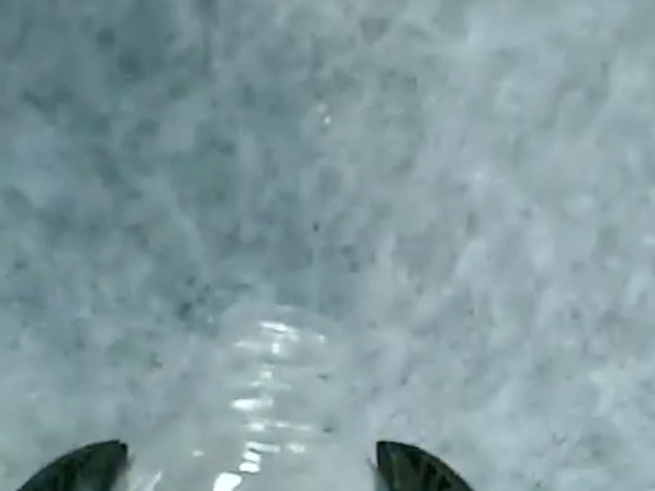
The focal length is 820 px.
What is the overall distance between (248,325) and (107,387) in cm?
2.6

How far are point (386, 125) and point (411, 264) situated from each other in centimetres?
2.4

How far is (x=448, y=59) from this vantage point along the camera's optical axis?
13.5 centimetres

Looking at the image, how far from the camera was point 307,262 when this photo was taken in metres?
0.138

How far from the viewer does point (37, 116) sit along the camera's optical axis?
12.6 centimetres

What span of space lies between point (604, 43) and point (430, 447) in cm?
7.4

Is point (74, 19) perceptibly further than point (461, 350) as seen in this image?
No

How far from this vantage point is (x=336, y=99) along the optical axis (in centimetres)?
13.3

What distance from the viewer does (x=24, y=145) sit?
0.127 meters

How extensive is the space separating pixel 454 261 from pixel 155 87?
0.187 feet

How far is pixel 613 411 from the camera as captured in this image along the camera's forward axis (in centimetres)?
15.3

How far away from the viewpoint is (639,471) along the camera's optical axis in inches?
6.17

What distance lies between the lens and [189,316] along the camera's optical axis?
136 millimetres

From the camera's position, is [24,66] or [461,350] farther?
[461,350]

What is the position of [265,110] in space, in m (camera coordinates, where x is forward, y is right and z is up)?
(0.132, -0.010, 0.021)

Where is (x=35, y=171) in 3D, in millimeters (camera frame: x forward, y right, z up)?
(128, -45, 12)

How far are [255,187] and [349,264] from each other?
20mm

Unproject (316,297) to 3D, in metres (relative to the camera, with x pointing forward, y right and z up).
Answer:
(0.139, -0.002, -0.009)

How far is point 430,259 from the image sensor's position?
0.141 metres

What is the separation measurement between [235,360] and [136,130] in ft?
0.134
